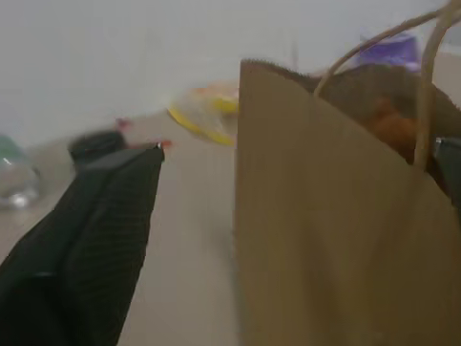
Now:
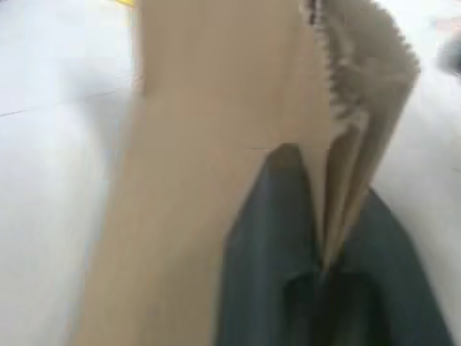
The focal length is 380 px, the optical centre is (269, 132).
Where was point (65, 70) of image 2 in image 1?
[185, 216]
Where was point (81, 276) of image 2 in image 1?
out of view
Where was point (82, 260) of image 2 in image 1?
out of view
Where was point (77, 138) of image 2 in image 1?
[205, 280]
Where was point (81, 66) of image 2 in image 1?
[197, 210]
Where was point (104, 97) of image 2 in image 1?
[220, 238]
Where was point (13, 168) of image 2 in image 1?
[161, 315]
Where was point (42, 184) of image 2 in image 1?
[185, 329]
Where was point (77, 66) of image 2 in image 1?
[194, 211]
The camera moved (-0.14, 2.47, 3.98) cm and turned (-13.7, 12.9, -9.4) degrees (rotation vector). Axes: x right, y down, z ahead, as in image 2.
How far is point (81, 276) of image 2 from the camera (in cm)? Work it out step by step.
Same point in image 1: out of view, so can't triangulate
Depth by eye ≈ 15.7 cm
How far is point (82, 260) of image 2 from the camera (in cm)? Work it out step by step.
Same point in image 1: out of view, so can't triangulate
Depth by eye ≈ 16.4 cm
